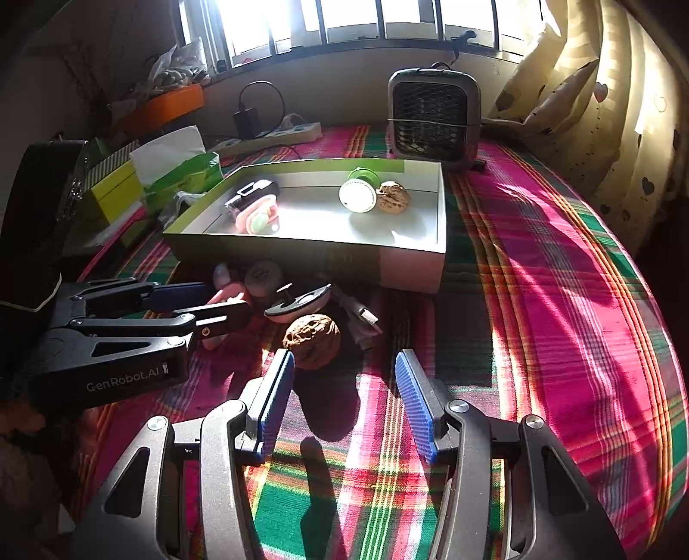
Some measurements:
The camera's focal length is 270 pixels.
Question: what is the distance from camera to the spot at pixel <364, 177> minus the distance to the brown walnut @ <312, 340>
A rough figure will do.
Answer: ~11 cm.

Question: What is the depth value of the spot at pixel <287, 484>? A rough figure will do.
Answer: ~10 cm.

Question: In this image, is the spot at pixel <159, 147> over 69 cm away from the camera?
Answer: No.

